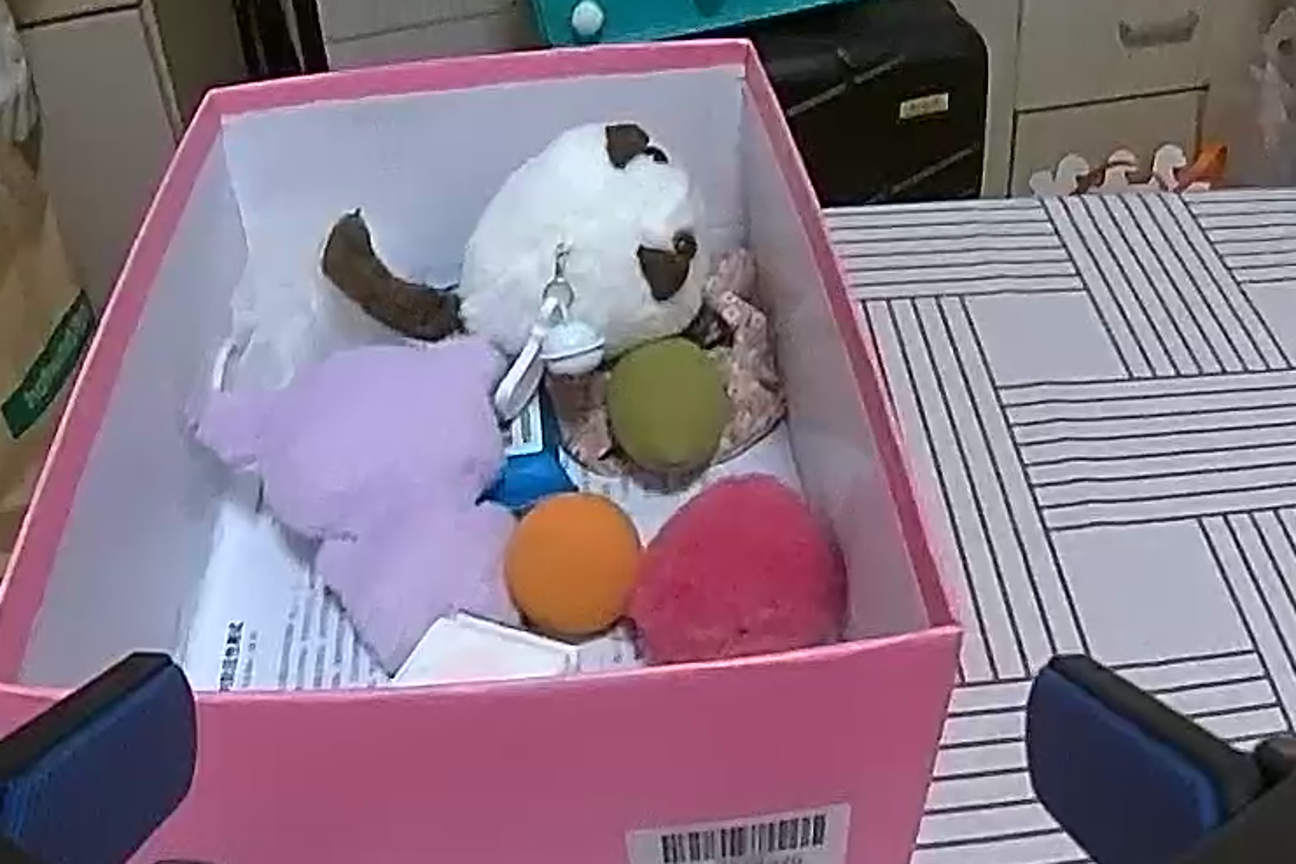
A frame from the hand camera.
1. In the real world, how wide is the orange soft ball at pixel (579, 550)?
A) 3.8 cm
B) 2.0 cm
A
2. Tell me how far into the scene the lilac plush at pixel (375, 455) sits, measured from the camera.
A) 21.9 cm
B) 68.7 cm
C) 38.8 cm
C
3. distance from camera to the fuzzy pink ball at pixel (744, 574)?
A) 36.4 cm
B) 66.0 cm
A
